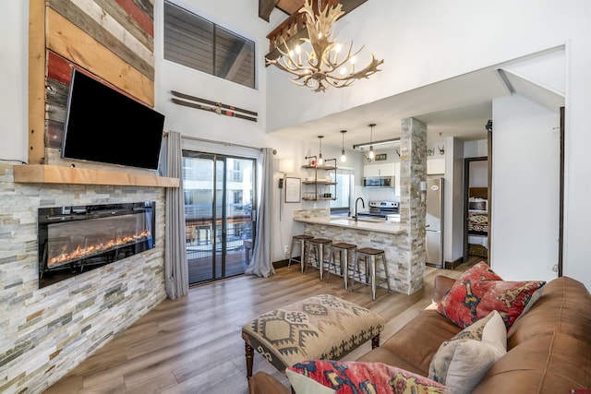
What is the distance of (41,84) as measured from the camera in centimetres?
188

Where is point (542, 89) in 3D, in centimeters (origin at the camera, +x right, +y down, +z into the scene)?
(207, -90, 211)

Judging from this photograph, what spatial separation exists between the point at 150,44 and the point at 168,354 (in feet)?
11.9

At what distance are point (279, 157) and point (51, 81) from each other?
346cm

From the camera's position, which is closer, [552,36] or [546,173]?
[552,36]

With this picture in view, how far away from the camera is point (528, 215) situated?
267cm

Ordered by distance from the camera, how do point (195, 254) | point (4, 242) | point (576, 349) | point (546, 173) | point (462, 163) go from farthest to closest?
point (462, 163) > point (195, 254) > point (546, 173) > point (4, 242) > point (576, 349)

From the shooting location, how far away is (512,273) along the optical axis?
9.13ft

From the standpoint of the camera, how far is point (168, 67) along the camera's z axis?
12.0 ft

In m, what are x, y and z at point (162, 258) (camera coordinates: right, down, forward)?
(-1.86, 0.87, 3.53)

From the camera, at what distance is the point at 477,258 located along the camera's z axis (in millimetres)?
5707

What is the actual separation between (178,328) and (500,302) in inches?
118

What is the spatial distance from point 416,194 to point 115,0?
4441mm

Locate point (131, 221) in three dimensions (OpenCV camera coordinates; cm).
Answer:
(-188, 29, 289)

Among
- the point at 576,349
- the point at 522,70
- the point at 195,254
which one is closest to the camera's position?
the point at 576,349

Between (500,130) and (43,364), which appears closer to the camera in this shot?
(43,364)

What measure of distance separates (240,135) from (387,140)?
278cm

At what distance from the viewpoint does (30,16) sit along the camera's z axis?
1861 mm

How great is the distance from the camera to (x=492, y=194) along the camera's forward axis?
2893 mm

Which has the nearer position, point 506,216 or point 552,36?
point 552,36

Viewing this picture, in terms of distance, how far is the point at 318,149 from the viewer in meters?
5.71

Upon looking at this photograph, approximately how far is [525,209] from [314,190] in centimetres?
360

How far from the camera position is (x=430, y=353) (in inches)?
63.7
